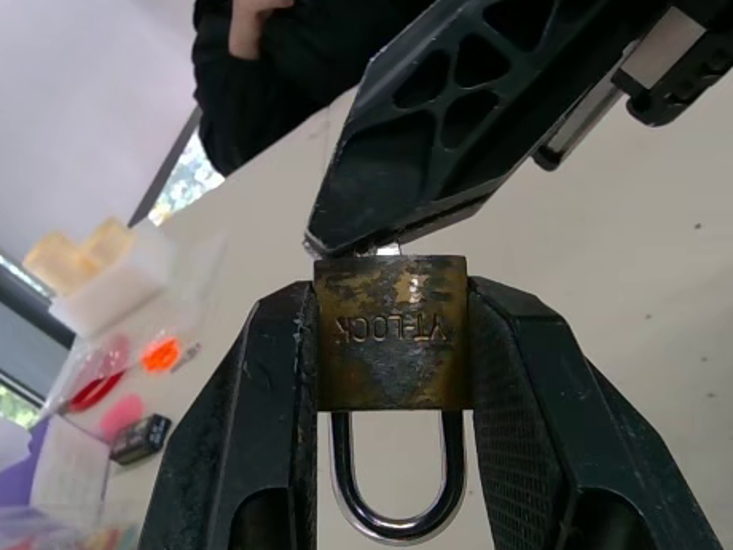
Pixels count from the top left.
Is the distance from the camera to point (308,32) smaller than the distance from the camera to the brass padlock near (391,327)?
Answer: Nope.
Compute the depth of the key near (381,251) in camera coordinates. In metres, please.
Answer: 0.107 metres.
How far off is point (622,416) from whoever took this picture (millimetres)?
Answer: 68 millimetres.
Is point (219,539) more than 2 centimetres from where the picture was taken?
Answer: Yep.
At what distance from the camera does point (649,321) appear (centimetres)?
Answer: 27.4 centimetres.
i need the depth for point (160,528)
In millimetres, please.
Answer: 59 millimetres.
